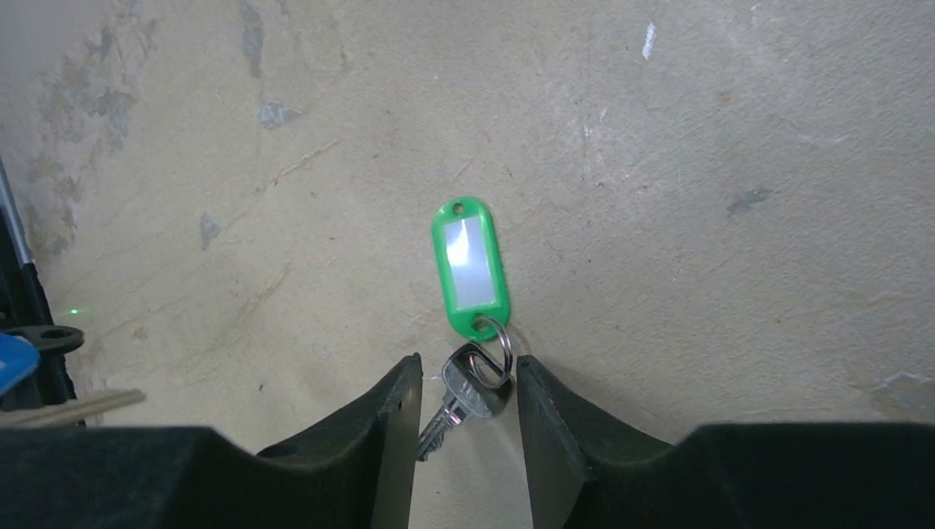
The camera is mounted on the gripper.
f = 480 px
Q1. How far must the jaws travel forward to reach the level of the green tag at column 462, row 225, in centimeters?
A1. About 4 cm

Q2. am I lined up on the green tag to within 0.9 cm
A2. No

Q3. Fingertips: closer than 5 cm to the silver key?
A3. Yes

